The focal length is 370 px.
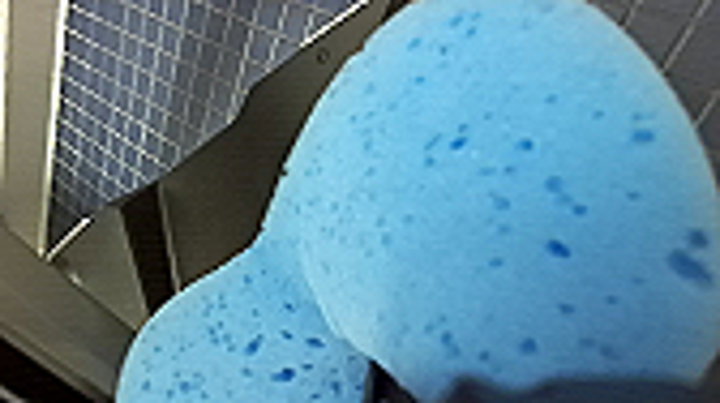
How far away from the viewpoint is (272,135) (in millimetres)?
278

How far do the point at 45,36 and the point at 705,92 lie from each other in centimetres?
115.3

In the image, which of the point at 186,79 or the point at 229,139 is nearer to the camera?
the point at 229,139

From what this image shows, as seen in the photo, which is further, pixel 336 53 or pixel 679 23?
pixel 679 23

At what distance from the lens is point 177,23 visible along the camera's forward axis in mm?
667

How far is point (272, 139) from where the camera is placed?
0.28 metres

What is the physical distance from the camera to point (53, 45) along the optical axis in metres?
0.84

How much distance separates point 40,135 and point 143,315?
81.2 cm

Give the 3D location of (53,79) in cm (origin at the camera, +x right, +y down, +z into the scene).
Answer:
(-69.8, -29.6, 87.4)

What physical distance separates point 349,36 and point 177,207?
0.904ft

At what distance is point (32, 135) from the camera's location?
0.90 meters

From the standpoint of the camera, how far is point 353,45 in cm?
23.3

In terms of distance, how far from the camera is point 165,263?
0.41 meters

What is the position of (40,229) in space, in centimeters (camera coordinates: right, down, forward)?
(-85.9, 6.8, 103.2)

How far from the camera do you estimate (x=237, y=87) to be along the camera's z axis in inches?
24.83

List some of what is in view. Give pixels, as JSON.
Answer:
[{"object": "sponge", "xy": [482, 195]}]

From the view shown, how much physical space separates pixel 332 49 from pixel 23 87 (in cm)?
96.0

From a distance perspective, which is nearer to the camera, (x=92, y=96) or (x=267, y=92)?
(x=267, y=92)
